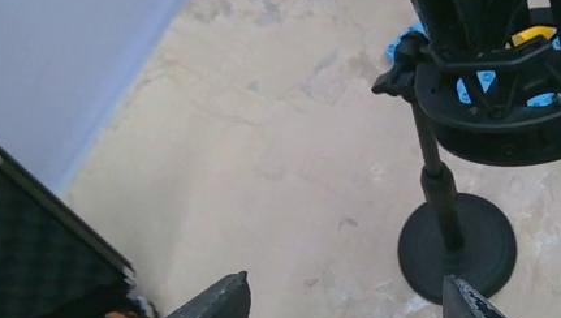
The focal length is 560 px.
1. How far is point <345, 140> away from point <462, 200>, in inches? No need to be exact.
6 inches
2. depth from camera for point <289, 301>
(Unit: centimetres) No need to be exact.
54 centimetres
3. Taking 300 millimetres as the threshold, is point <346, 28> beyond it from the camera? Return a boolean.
true
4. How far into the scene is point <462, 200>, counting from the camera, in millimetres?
517 millimetres
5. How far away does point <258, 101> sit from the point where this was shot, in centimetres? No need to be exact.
69 centimetres
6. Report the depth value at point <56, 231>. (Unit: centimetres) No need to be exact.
52 centimetres
